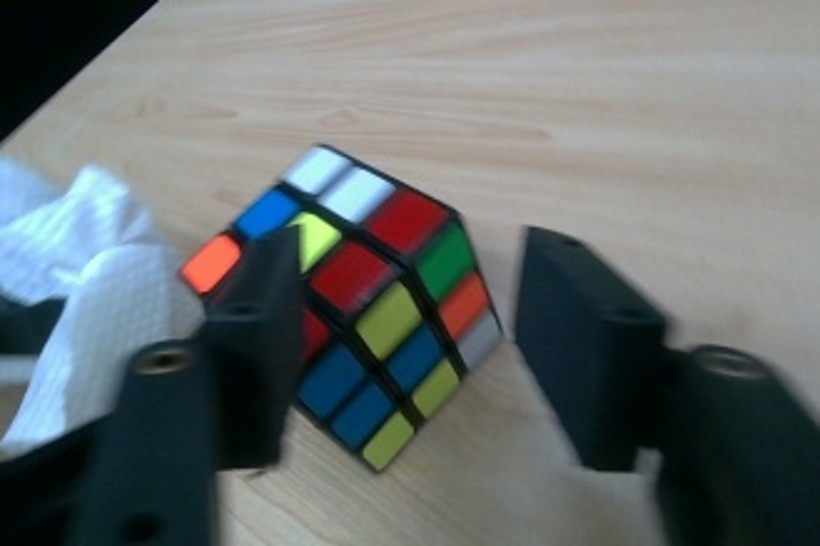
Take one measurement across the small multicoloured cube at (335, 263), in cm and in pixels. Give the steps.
Actual size ≈ 7.6 cm
Opposite edges: (268, 190), (453, 393)
Size in pixels = √((453 − 268)² + (393 − 190)²) = 275 px
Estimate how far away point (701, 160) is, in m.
0.172
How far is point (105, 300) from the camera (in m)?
0.145
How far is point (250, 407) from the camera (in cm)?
7.4
